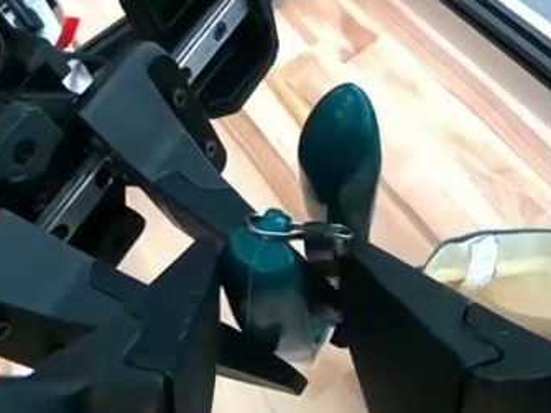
Operator: Which has more distance from the camera: point (x=163, y=244) or point (x=407, y=369)?
Robot: That would be point (x=163, y=244).
Operator: Let me know how far beyond point (x=413, y=394) point (x=441, y=209) sits along the viewing direction. In centimetres, please. A rough figure will do.
Robot: Something like 31 cm.
Operator: What's the depth of point (x=189, y=124) in this frame in centimetres? A rough figure will do.
Robot: Estimated at 14 cm.
Operator: From this vantage point, how far off is point (x=226, y=341) in centimetres? A rough figure will do.
Robot: I'd estimate 11 cm.
Operator: From the viewpoint of this shot, is point (x=453, y=367) under 10 cm away?
Robot: Yes.
Operator: In three-dimensional space, how far apart are point (x=226, y=341) and point (x=453, y=367) in centimetres? A rough figure will do.
Robot: They're about 6 cm apart.
